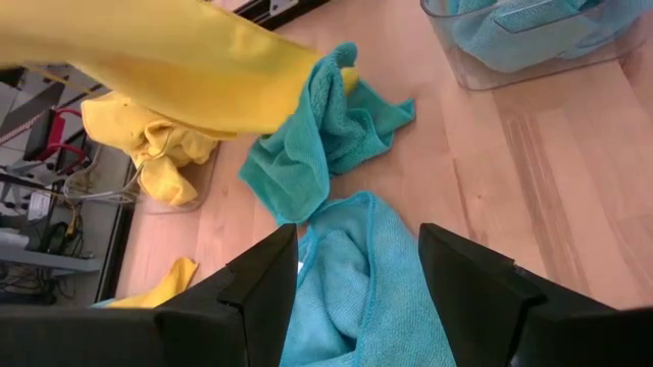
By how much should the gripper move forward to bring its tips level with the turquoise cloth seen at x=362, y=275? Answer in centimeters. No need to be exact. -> 13 cm
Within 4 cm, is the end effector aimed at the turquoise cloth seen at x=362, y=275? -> no
